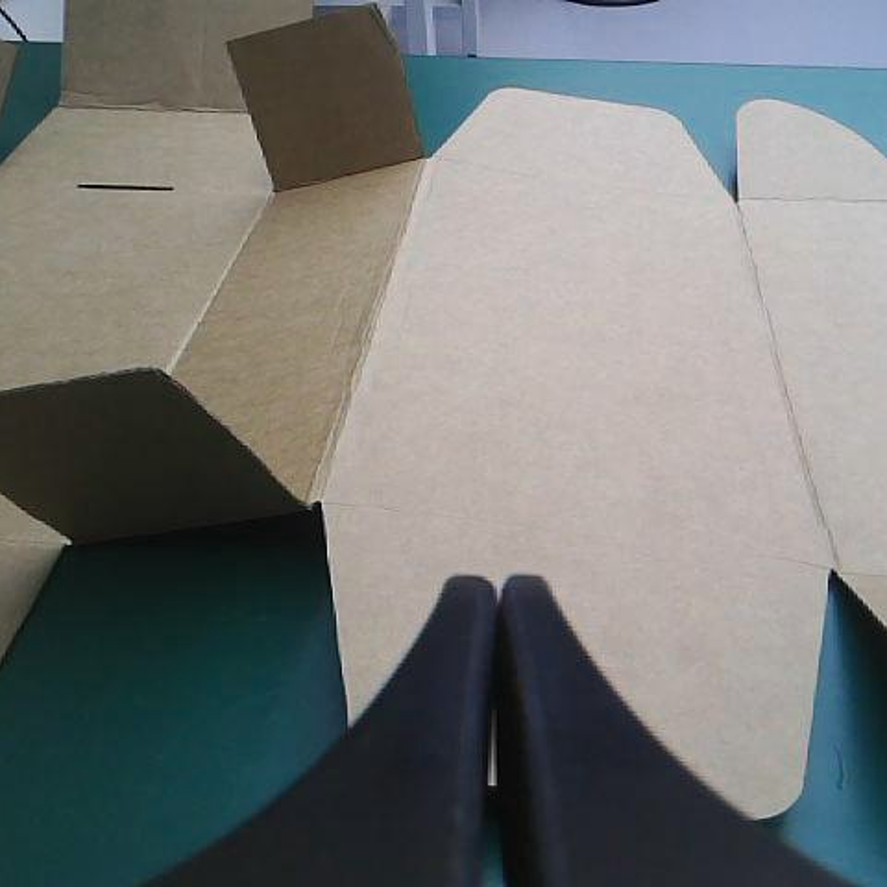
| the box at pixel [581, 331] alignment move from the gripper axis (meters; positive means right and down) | [0.040, 0.041] |
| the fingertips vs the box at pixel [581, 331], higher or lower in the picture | lower |
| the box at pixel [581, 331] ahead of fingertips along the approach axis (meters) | 0.287 |
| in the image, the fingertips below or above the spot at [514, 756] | above |
